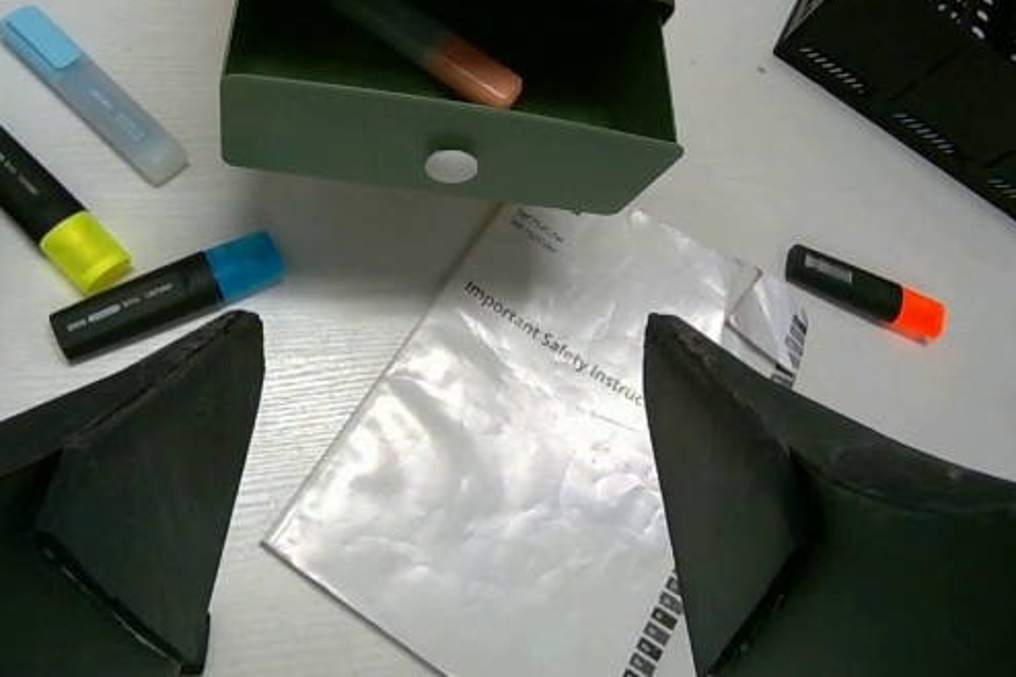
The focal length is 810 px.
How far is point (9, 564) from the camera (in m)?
0.071
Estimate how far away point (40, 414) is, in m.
0.095
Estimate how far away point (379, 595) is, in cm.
35.8
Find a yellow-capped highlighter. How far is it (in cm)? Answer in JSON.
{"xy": [25, 190], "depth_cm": 37.4}
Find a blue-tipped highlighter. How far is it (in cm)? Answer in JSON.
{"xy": [212, 278], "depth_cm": 38.2}
